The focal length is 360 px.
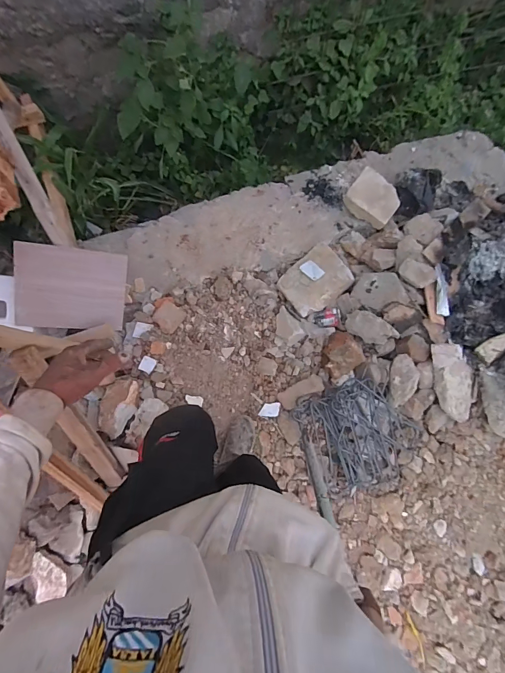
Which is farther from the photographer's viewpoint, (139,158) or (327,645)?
(139,158)

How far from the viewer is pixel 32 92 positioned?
1.532 m

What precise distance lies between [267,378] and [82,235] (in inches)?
40.37

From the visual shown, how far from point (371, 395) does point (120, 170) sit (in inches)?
62.71

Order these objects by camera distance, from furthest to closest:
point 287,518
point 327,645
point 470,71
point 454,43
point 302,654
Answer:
point 470,71
point 454,43
point 287,518
point 327,645
point 302,654

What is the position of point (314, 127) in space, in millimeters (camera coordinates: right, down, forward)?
(330, -1113, 1896)

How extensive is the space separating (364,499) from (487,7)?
2399 millimetres

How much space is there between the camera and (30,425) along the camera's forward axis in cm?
41.8

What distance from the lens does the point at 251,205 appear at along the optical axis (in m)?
1.533

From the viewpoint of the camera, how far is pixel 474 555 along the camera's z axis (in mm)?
1420

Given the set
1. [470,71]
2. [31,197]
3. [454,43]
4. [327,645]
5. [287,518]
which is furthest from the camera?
[470,71]

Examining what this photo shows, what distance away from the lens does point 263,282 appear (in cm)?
148.1

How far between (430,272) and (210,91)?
128.9 centimetres

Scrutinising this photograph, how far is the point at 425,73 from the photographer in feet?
6.005

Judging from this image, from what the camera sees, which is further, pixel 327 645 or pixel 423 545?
pixel 423 545

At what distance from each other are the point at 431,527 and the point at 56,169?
208.4cm

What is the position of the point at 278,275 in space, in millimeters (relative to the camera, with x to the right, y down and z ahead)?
(110, -262, 1523)

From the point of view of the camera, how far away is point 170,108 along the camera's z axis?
152.0 cm

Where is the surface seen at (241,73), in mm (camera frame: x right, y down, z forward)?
(-49, -1131, 1534)

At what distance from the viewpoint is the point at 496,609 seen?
141.4 centimetres

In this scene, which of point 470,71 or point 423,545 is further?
point 470,71

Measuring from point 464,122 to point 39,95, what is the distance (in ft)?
7.268

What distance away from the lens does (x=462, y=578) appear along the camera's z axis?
140.0 centimetres
